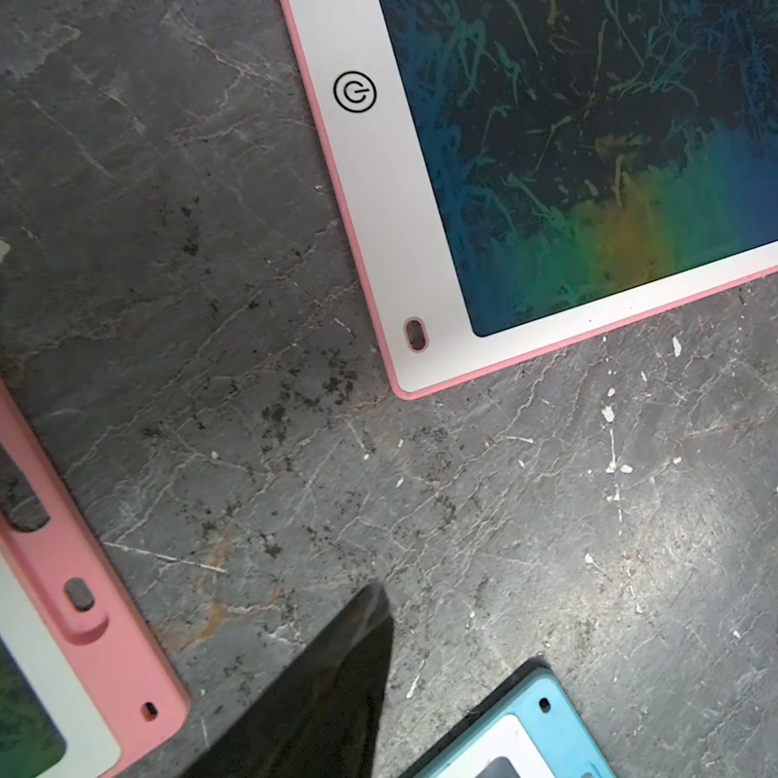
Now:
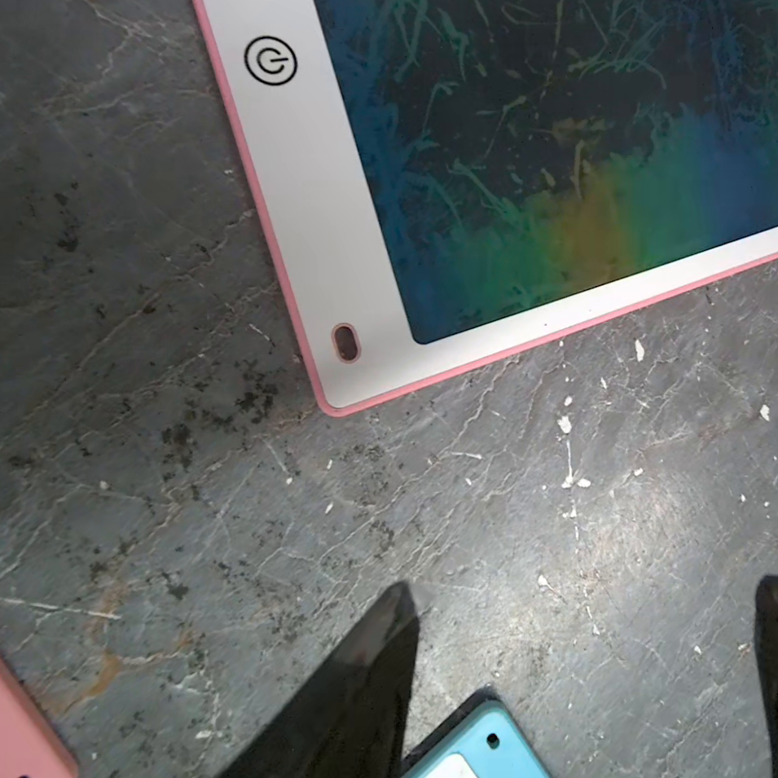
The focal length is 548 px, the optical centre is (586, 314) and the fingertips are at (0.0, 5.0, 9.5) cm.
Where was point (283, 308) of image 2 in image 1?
[363, 304]
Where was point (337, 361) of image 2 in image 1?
[408, 350]
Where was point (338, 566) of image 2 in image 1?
[407, 535]
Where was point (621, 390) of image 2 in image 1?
[660, 383]
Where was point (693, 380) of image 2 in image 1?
[728, 375]
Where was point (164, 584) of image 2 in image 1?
[262, 544]
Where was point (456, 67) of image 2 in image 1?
[510, 92]
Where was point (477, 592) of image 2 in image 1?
[529, 566]
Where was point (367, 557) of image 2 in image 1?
[432, 529]
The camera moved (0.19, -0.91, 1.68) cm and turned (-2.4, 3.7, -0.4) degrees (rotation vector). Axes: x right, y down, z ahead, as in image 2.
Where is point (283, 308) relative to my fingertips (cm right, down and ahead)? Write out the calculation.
In image 1: (363, 304)
Lens distortion: small
Corrected for the turn = (363, 304) rotated by (2.4, -3.7, 0.4) degrees = (320, 279)
Shift in x = 320 − 283 = 37 px
Pixels from centre = 320 − 586 = -266 px
Depth = (focal length × move right − pixels from centre × move ahead) ÷ shift = (548 × 0.19 − (-266) × 1.68) ÷ 37 = (104.12 − (-446.88)) ÷ 37 = 551 ÷ 37 = 14.9 cm
Right of the camera = (x − centre x) × depth ÷ focal length = (283 − 586) × 14.9 ÷ 548 = -8.2 cm
Down from the camera = (y − centre y) × depth ÷ focal length = (308 − 314) × 14.9 ÷ 548 = -0.2 cm
From the fingertips = (right, down, depth) − fingertips = (-8.2, -0.2, 14.9) − (0.0, 5.0, 9.5) = (-8.2, -5.2, 5.4) cm
If I closed now, would that point be between the fingertips? no
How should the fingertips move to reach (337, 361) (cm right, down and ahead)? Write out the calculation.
In image 1: (408, 350)
Lens distortion: small
Corrected for the turn = (408, 350) rotated by (2.4, -3.7, 0.4) degrees = (368, 326)
Shift in y = 326 − 361 = -35 px
Pixels from centre = 326 − 314 = 12 px
Depth = (focal length × move down − pixels from centre × move ahead) ÷ shift = (548 × (-0.91) − 12 × 1.68) ÷ (-35) = (-498.68 − 20.16) ÷ (-35) = -518.84 ÷ (-35) = 14.8 cm
Right of the camera = (x − centre x) × depth ÷ focal length = (337 − 586) × 14.8 ÷ 548 = -6.7 cm
Down from the camera = (y − centre y) × depth ÷ focal length = (361 − 314) × 14.8 ÷ 548 = 1.3 cm
From the fingertips = (right, down, depth) − fingertips = (-6.7, 1.3, 14.8) − (0.0, 5.0, 9.5) = (-6.7, -3.7, 5.3) cm
If I closed now, would that point be between the fingertips? no
